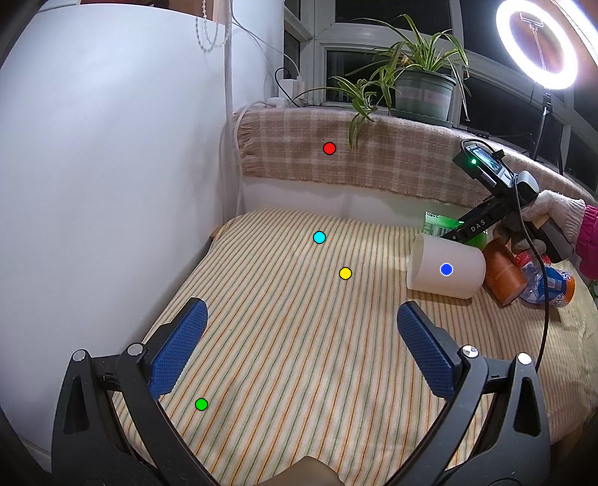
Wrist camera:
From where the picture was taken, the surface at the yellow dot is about 11.7 inches away.
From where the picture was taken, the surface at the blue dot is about 8.9 inches away.
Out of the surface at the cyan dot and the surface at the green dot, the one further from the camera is the surface at the cyan dot.
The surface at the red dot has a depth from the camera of 14.8 inches.
